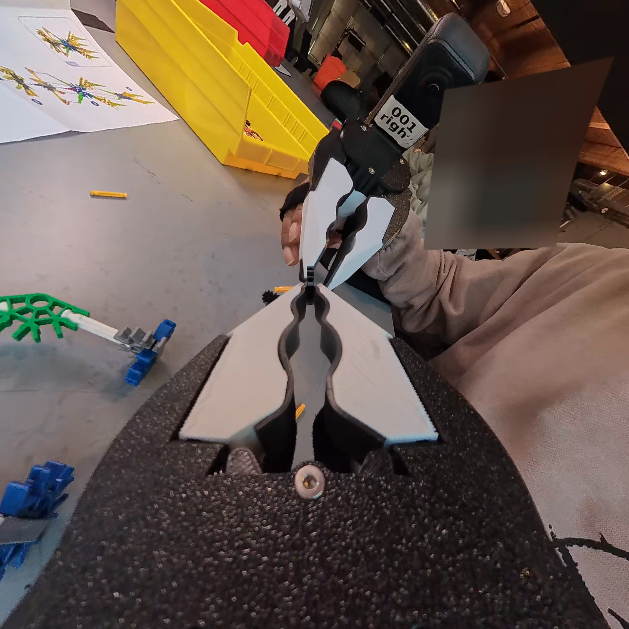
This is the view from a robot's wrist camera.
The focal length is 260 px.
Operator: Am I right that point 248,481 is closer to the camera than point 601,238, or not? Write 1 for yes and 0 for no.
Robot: 1
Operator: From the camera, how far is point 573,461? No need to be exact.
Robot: around 19 cm
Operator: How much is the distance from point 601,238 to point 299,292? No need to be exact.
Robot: around 681 cm
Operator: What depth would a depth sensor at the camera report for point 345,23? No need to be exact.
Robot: around 476 cm
